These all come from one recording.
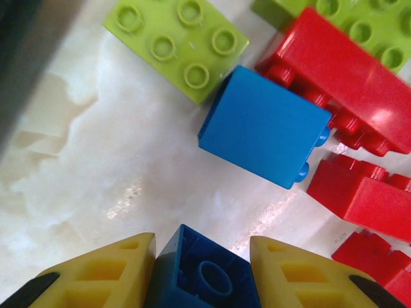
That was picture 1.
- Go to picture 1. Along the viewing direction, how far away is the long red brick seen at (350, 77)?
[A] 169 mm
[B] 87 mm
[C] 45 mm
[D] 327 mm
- B
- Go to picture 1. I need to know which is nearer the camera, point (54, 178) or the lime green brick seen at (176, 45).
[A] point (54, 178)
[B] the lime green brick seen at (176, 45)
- B
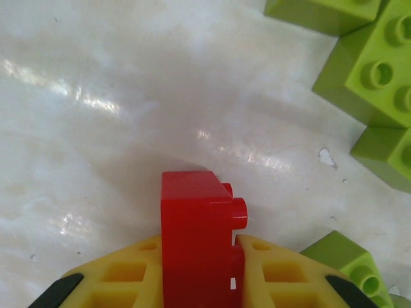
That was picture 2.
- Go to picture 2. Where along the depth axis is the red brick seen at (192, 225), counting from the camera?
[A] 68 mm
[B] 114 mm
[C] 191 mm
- A
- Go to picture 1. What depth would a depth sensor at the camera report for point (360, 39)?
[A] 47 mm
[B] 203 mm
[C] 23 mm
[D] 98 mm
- D
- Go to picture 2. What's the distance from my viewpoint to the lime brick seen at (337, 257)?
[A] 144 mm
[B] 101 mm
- B
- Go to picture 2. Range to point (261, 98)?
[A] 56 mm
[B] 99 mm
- B
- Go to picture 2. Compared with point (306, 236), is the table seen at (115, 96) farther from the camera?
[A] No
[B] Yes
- A
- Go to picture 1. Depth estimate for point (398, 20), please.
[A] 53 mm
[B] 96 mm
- B
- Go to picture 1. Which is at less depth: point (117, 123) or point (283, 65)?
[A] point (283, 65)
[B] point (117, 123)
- A
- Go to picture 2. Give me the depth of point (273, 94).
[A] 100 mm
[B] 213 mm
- A
